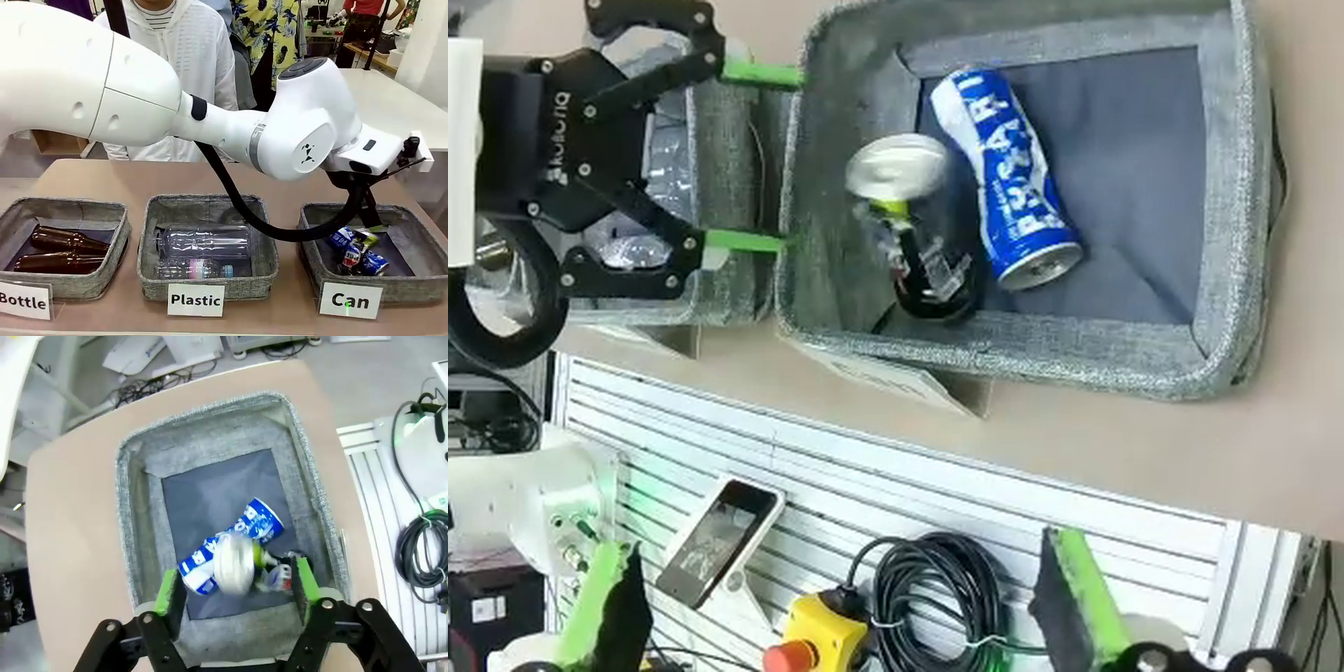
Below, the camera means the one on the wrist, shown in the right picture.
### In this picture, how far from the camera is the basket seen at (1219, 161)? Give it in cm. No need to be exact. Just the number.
38

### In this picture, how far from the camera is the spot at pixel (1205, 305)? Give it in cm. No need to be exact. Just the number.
38

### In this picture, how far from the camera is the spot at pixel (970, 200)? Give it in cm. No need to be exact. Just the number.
45

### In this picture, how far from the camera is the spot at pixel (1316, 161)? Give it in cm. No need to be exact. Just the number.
35

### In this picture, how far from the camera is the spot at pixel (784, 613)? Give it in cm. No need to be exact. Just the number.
76

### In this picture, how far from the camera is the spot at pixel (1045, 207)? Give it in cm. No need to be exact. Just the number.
41

